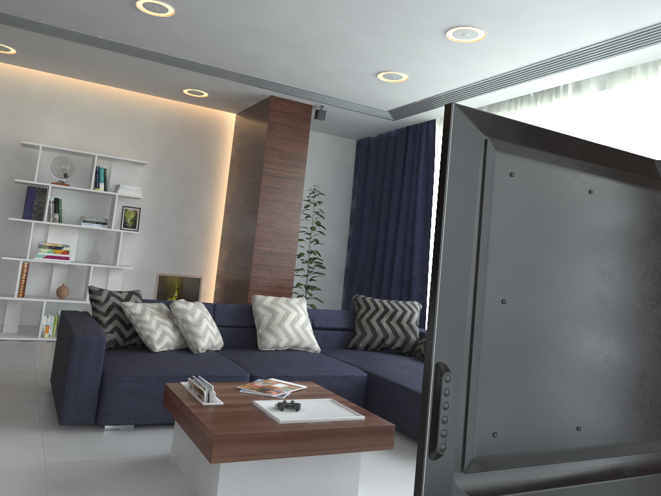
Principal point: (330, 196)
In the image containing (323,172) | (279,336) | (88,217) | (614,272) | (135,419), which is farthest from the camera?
(323,172)

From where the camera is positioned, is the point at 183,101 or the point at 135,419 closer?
the point at 135,419

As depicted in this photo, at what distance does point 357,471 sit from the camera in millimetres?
2447

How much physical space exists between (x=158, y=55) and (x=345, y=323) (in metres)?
2.71

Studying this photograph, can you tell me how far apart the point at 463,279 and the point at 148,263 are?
561cm

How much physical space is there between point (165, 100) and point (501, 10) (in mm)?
4039

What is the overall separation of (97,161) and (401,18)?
3.74 metres

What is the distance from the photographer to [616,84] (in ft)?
13.5

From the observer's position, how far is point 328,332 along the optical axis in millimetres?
4630

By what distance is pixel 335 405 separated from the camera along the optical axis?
2.64 meters

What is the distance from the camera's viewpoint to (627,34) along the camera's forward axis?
346cm

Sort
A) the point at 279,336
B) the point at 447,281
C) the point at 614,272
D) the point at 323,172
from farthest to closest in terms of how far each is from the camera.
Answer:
the point at 323,172
the point at 279,336
the point at 614,272
the point at 447,281

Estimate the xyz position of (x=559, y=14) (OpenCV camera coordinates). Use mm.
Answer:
(1331, -1058, 3307)

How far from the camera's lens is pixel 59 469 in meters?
2.46

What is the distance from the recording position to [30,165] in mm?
5584

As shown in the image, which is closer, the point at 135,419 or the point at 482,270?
the point at 482,270

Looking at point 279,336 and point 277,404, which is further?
point 279,336

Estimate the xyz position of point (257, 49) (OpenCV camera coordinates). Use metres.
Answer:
(-0.56, -1.13, 4.37)

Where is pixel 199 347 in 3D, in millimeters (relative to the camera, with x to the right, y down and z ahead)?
(-855, 976, 3712)

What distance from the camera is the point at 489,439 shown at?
3.01 feet

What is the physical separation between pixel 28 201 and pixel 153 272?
55.8 inches

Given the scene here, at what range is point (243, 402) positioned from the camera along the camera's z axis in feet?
8.37

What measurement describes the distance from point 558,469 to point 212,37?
12.6ft
